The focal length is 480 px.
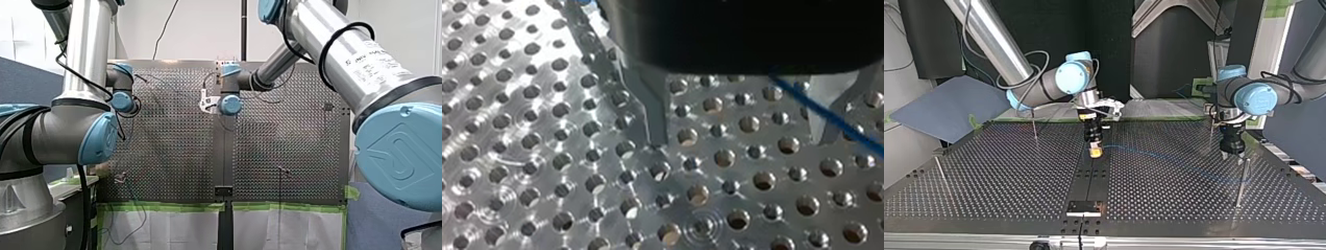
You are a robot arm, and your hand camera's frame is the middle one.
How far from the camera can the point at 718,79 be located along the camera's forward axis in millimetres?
228

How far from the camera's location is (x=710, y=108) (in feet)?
0.73

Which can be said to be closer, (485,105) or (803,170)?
(803,170)

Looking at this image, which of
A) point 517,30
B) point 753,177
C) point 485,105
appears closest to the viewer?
point 753,177

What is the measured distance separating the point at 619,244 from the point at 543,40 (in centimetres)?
12.2

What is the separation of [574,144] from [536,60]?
2.25 inches

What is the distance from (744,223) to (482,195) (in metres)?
0.11

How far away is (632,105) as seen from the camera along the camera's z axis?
229 millimetres

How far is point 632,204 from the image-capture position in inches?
7.99

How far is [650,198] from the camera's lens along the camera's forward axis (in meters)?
0.20

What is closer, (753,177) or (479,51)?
(753,177)

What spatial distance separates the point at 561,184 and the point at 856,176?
0.12 meters

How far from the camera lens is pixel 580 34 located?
0.26 meters

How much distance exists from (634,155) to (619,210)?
0.085 feet

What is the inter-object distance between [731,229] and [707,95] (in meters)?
0.07

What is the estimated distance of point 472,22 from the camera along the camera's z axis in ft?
0.90

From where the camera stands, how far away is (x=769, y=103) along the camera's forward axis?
216 millimetres

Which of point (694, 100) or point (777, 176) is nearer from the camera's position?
point (777, 176)

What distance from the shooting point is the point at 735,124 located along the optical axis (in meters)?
0.21

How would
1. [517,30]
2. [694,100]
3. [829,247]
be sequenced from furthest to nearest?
[517,30], [694,100], [829,247]

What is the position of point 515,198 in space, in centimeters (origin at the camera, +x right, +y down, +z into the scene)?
(-6.3, 3.2, 21.4)

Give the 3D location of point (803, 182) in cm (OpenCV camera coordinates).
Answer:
(5.8, 2.4, 19.4)

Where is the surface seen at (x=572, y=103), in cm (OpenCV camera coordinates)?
(-4.3, -1.0, 23.5)
